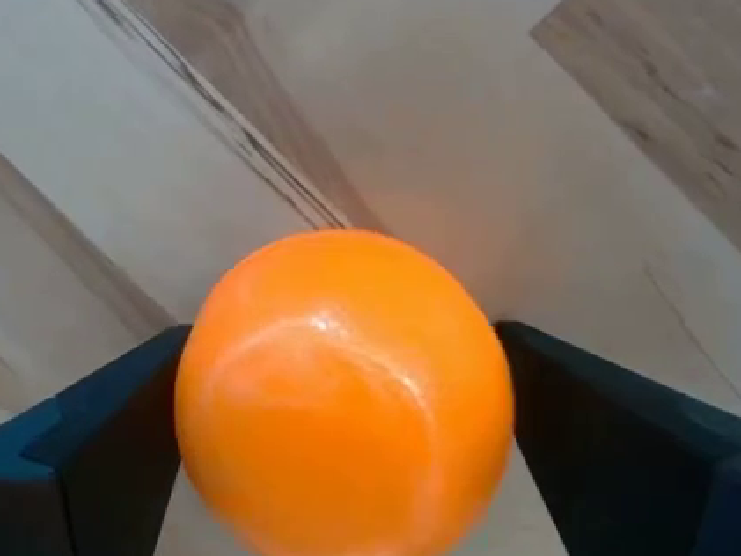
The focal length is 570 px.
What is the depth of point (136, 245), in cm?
12.2
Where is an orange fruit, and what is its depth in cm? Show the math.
Location: (347, 395)
Edge pixels: (176, 397), (511, 397)
Apparent size = 511 - 176 = 335 px
Real size: about 4.8 cm
Depth = focal length * real size / apparent size = 570 * 4.8 / 335 = 8.2 cm
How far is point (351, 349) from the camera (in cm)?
7.5
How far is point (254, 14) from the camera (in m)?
0.10
